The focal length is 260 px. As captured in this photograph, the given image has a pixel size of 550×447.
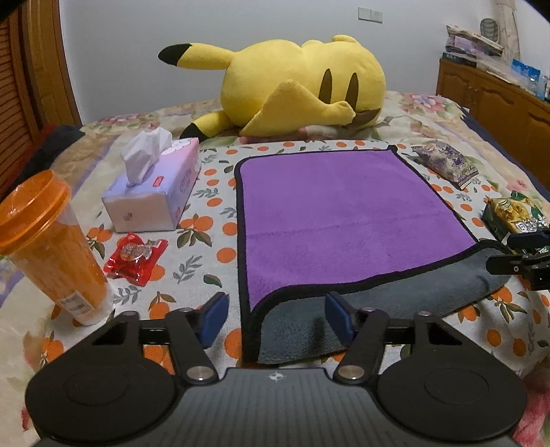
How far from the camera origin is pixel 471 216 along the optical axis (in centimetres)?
29.6

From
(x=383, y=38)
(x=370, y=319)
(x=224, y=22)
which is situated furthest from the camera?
(x=383, y=38)

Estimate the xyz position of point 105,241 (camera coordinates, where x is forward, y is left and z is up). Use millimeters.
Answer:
(271, 217, -4)

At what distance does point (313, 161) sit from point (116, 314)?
0.348m

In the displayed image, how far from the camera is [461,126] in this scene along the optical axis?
661 mm

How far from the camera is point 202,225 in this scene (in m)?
0.291

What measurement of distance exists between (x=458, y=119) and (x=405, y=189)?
0.698 meters

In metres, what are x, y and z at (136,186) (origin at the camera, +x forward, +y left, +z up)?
(0.257, 0.160, 0.059)

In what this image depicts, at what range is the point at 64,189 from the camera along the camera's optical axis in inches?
5.51

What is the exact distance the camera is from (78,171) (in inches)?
16.61

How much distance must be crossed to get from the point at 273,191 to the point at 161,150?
0.167 metres

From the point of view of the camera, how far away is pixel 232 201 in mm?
323

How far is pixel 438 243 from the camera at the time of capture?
25.7 cm

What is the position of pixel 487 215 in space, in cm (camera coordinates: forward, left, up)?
(27.6, -30.3, 3.2)

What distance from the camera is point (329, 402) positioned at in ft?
0.160

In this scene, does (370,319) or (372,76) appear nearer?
(370,319)

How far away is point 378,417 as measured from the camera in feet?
0.138

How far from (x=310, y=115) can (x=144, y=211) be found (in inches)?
13.76

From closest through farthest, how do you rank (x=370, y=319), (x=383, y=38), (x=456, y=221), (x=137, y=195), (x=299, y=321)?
(x=370, y=319)
(x=299, y=321)
(x=137, y=195)
(x=456, y=221)
(x=383, y=38)

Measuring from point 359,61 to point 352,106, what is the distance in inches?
4.38

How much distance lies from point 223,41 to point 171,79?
395 millimetres

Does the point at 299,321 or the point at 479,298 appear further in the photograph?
the point at 479,298

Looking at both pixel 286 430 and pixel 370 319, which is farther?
pixel 370 319
